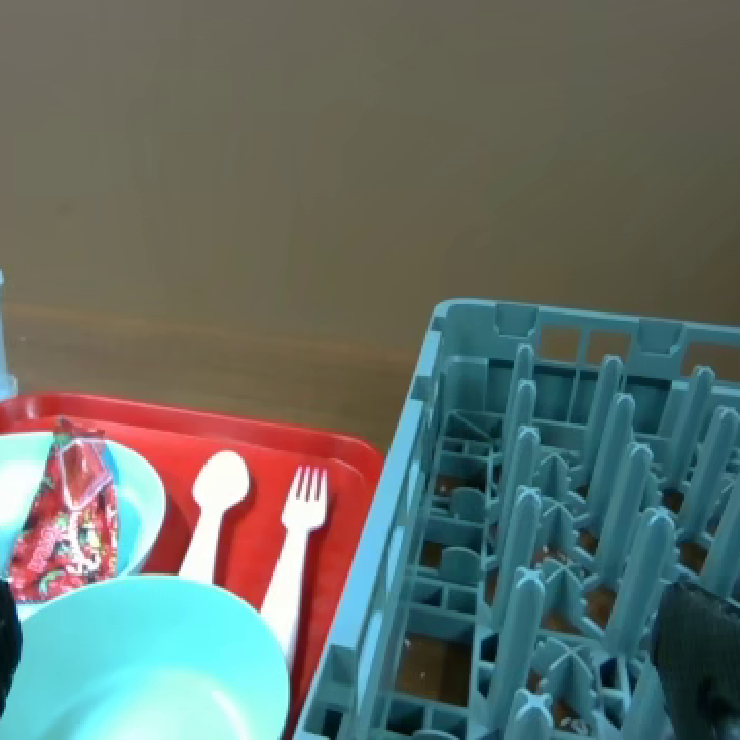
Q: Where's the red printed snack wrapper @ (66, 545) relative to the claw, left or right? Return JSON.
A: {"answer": "left"}
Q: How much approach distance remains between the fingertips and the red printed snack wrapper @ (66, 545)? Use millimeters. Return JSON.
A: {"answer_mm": 210}
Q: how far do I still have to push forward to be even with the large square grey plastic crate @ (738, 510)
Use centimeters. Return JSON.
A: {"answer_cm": 18.8}
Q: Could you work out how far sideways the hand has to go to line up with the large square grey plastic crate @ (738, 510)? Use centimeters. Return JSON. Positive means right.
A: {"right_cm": 19.0}
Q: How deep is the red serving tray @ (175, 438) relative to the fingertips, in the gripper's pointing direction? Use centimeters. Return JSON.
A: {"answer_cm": 34.4}
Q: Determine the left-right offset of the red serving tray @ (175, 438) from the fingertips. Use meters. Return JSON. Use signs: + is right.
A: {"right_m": -0.119}
